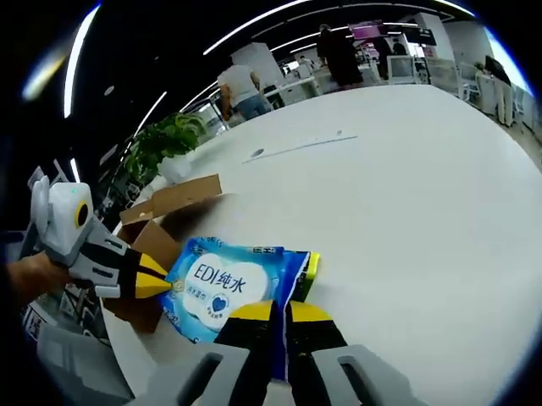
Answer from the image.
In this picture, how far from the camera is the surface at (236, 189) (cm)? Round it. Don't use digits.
Thirty-five centimetres
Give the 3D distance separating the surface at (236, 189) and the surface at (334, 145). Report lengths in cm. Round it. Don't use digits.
Twenty-one centimetres
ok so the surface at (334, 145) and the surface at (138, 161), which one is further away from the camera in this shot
The surface at (138, 161)
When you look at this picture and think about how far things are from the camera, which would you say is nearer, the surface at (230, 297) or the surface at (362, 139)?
The surface at (230, 297)
